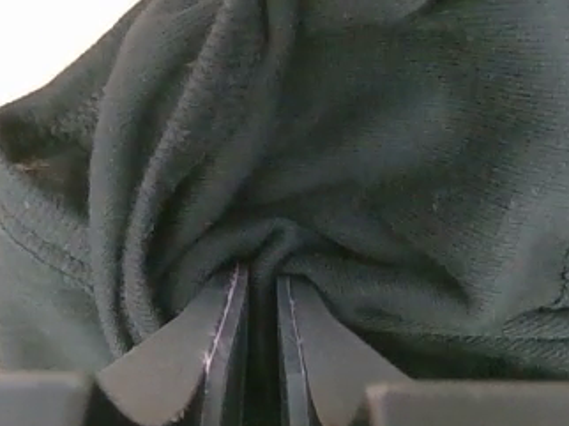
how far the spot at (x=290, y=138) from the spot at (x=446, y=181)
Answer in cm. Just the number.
3
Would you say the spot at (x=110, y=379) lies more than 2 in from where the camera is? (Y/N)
Y.
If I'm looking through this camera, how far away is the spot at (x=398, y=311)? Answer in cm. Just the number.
13
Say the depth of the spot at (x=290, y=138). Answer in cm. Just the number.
12
